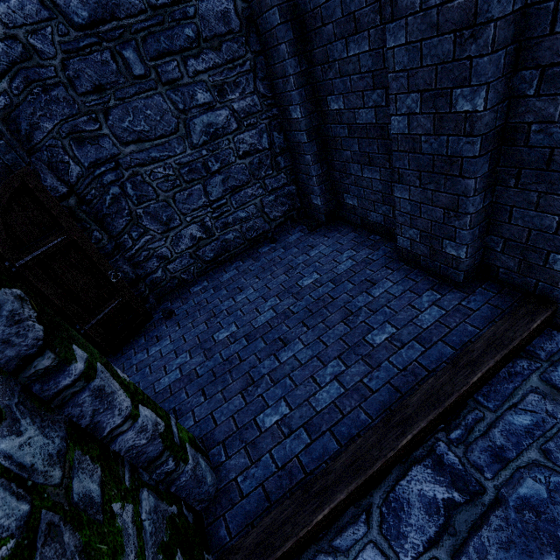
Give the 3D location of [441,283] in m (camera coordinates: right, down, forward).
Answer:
(2.05, 0.04, 3.56)

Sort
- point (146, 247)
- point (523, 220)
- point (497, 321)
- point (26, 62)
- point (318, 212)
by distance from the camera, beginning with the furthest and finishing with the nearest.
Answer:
1. point (318, 212)
2. point (146, 247)
3. point (26, 62)
4. point (497, 321)
5. point (523, 220)

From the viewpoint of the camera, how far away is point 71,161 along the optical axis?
12.4 feet

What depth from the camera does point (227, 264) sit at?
551 cm

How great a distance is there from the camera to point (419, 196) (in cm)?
321

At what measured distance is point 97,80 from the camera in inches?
140

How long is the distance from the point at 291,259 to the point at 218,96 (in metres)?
2.79

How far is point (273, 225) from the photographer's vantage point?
5.72 meters

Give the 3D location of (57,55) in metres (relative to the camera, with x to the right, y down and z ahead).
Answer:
(-2.64, -2.66, 3.31)

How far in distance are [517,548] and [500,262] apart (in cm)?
250

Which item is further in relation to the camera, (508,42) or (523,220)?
(523,220)

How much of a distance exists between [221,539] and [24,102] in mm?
5038

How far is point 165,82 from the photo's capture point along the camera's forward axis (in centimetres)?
391

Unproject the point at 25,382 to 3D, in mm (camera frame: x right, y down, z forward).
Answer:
(-1303, 527, 1436)

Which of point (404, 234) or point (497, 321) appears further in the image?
point (404, 234)

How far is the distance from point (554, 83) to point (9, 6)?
521 centimetres

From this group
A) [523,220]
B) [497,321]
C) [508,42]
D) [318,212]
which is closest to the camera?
[508,42]

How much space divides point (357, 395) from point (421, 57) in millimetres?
3133

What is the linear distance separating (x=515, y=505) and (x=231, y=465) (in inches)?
90.5

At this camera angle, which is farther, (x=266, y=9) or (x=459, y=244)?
(x=266, y=9)

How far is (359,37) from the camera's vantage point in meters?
3.15

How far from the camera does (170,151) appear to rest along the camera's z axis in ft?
14.1

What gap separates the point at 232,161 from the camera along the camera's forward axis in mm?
4793
